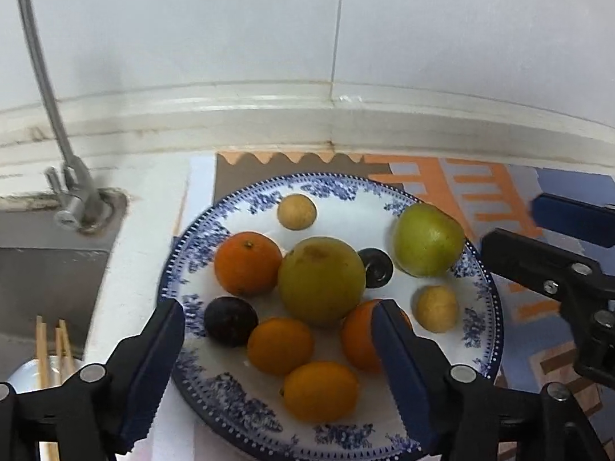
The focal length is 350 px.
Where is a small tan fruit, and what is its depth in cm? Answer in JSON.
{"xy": [296, 209], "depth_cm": 24.4}
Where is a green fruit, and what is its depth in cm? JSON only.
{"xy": [429, 240], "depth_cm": 20.0}
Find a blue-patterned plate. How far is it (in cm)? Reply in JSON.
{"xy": [235, 397], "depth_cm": 15.9}
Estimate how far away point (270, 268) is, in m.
0.197
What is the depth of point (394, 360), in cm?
9.0
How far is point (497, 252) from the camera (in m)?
0.121
